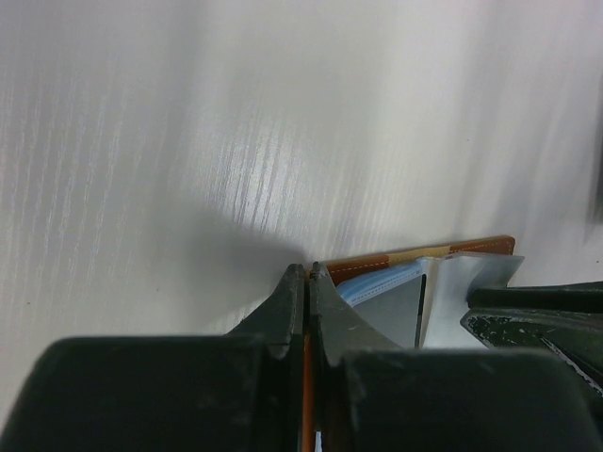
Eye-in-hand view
Determine whether point (196, 317) is located at a distance greater than 0.09 m from the camera.
Yes.
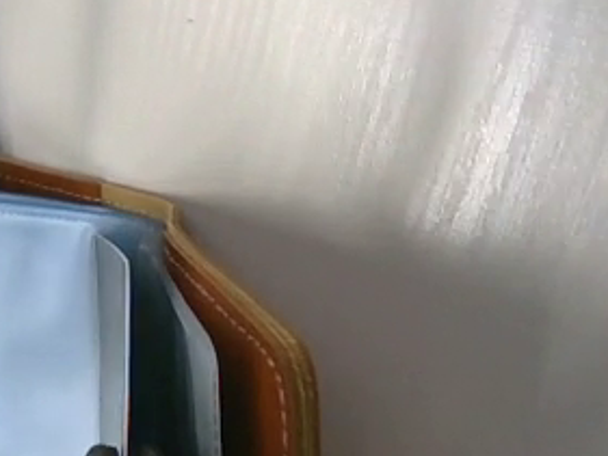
Determine whether point (161, 279) is located at a distance greater than 0.071 m from the camera.
Yes.
